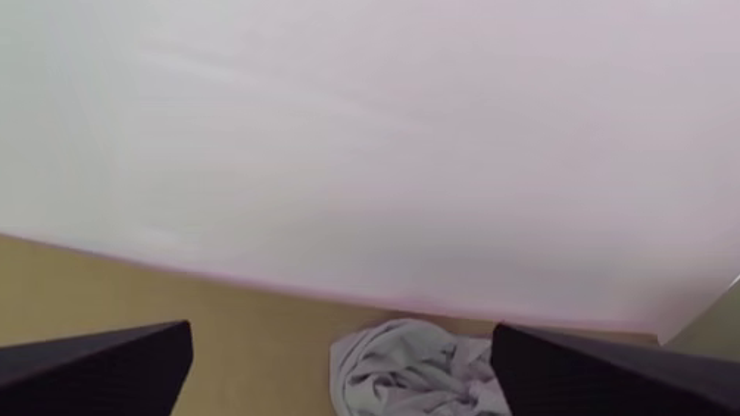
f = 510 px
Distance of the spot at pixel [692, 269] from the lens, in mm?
860 mm
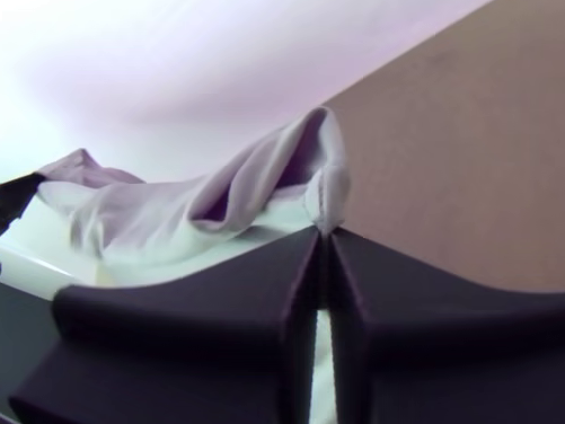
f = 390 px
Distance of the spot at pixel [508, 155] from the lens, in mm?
287 mm
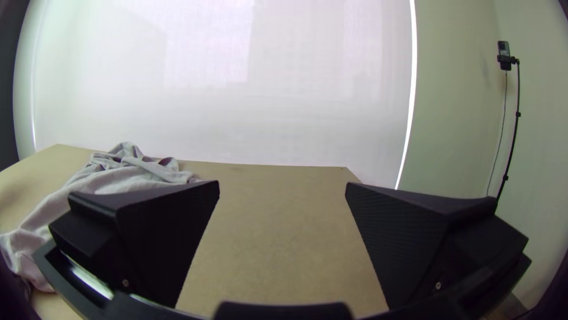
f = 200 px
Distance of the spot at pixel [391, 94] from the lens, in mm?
611 mm
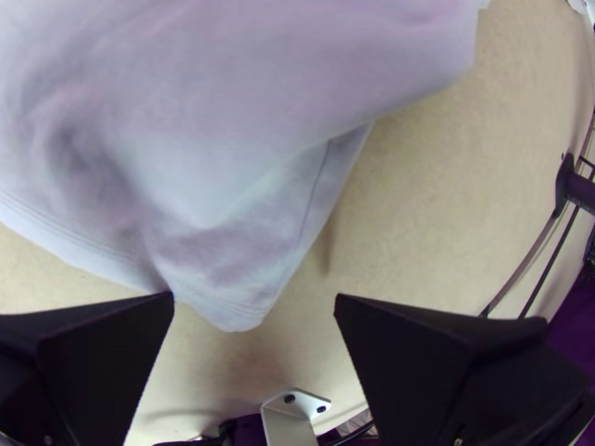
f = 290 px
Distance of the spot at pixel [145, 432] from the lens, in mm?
152 mm
